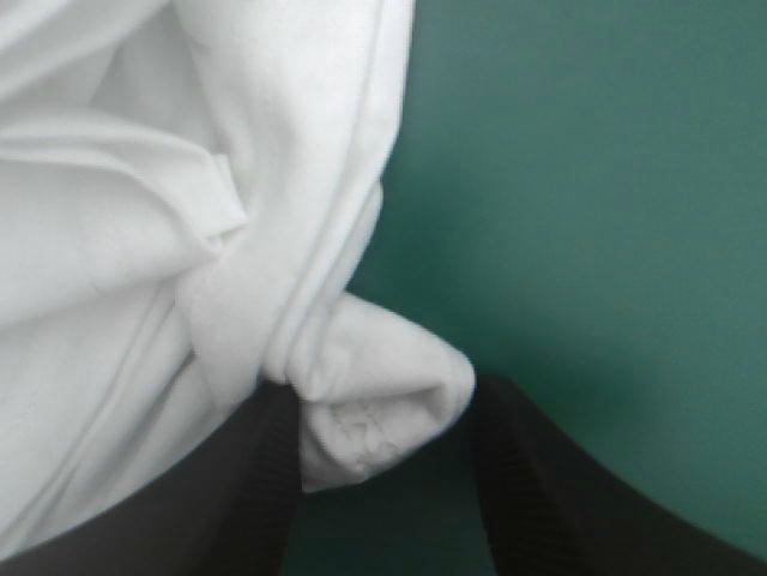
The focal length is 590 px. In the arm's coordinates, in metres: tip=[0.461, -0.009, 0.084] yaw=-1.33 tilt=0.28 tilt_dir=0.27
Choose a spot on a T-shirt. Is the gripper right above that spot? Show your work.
T-shirt: pixel (384, 397)
Going straight down, the gripper lands at: (388, 416)
Offset right in the picture: about -0.002 m
Offset up in the picture: about 0.006 m
Picture right, in the arm's axes = (cos(yaw), sin(yaw)) = (cos(-1.33), sin(-1.33)) = (0.238, -0.971)
Picture up, in the arm's axes = (-sin(yaw), cos(yaw)) = (0.971, 0.238)
Move = offset right * picture right + offset up * picture up = -0.002 * (0.238, -0.971) + 0.006 * (0.971, 0.238) = (0.005, 0.003) m
Target = tip + move = (0.461, -0.009) + (0.005, 0.003) = (0.466, -0.006) m
Distance to move = sqrt(0.005^2 + 0.003^2) = 0.006 m
Lined up (within 0.02 m)? 0.006 < 0.02, so yes
